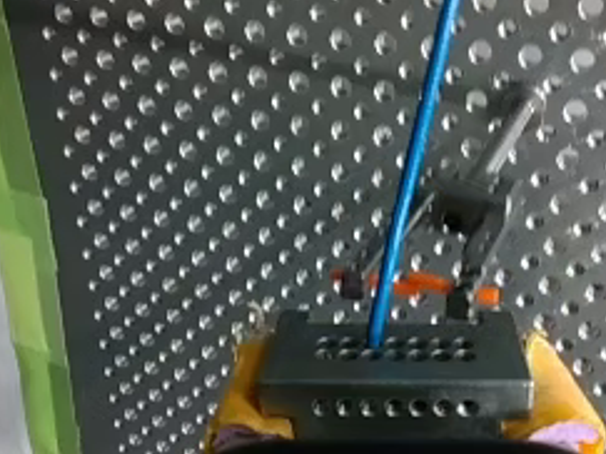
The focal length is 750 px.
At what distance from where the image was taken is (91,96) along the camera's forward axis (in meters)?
0.387

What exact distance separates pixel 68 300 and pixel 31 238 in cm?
4.1

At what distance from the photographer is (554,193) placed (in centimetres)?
30.9

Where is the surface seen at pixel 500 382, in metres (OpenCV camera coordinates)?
(0.029, 0.023, 0.106)

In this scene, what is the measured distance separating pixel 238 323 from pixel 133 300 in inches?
2.57

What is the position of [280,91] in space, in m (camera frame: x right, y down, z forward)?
(-0.010, -0.061, 0.343)

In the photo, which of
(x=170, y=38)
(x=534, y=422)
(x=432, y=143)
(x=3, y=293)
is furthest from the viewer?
(x=3, y=293)

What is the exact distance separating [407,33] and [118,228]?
0.643 ft

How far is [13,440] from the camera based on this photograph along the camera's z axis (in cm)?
53.9

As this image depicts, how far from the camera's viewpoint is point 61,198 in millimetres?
424

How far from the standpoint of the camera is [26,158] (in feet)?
1.384

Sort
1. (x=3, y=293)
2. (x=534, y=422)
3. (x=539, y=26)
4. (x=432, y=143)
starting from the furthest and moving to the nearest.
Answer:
(x=3, y=293)
(x=432, y=143)
(x=539, y=26)
(x=534, y=422)

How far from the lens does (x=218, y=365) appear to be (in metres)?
0.428

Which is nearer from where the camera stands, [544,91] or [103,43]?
[544,91]

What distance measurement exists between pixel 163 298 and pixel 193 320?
0.067 feet

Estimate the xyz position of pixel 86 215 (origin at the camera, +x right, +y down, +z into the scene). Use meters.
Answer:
(-0.116, -0.006, 0.421)

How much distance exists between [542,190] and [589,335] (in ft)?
0.242

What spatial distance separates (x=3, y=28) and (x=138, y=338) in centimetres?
17.7

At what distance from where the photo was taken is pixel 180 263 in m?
0.408

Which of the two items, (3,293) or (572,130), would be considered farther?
(3,293)

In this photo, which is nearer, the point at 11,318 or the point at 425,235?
the point at 425,235

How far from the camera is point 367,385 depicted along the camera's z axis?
0.108 metres

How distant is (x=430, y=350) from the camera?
0.116 metres
